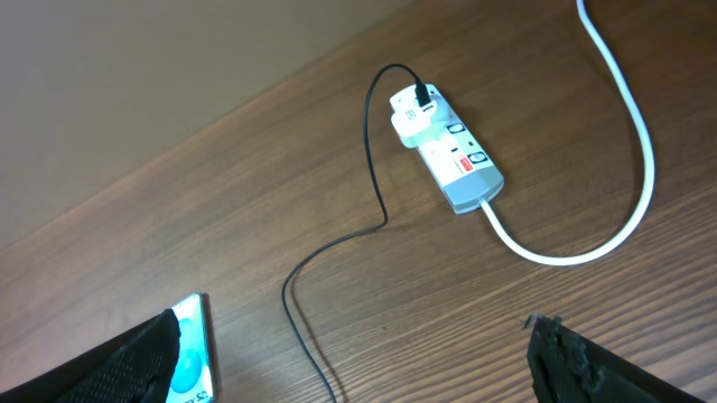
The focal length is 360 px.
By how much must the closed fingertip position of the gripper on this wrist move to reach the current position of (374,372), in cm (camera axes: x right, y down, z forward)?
(2.1, 14.3, 27.9)

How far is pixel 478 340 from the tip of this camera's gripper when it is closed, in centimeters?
30.4

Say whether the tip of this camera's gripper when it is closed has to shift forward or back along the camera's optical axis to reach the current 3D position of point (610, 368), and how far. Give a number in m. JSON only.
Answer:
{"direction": "back", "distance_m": 0.028}

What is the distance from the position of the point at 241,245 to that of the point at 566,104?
1.544 feet

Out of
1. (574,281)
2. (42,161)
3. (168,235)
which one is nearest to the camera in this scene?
(574,281)

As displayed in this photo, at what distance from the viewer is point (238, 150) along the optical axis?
0.634 m

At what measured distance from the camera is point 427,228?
0.433 meters

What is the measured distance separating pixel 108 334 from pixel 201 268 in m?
0.172

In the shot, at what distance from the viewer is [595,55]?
0.468m

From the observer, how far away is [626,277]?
1.100 feet

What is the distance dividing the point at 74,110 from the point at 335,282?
53.1 centimetres

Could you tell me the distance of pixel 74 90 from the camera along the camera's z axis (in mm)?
575

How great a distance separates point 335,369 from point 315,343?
0.039 m

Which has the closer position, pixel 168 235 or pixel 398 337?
pixel 398 337

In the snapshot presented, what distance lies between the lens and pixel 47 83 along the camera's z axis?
55.4cm

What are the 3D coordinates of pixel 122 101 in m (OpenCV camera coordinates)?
(-0.396, -0.169, 0.614)

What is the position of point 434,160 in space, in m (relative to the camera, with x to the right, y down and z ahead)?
(0.097, -0.049, 0.447)

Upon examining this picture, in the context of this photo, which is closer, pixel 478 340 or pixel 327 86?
pixel 478 340

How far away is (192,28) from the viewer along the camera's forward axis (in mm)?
568

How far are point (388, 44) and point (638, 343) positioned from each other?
0.543m

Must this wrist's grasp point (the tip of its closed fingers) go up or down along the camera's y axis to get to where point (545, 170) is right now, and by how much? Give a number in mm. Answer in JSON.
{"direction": "up", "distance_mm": 69}

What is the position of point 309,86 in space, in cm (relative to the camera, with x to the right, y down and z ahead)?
(-8.1, -20.4, 64.9)

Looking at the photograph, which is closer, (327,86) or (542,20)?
(542,20)

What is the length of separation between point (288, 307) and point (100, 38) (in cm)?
48.4

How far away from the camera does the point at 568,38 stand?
49.8cm

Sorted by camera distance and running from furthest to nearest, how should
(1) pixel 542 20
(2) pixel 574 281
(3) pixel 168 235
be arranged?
(3) pixel 168 235 > (1) pixel 542 20 > (2) pixel 574 281

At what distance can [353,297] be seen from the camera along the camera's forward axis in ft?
1.388
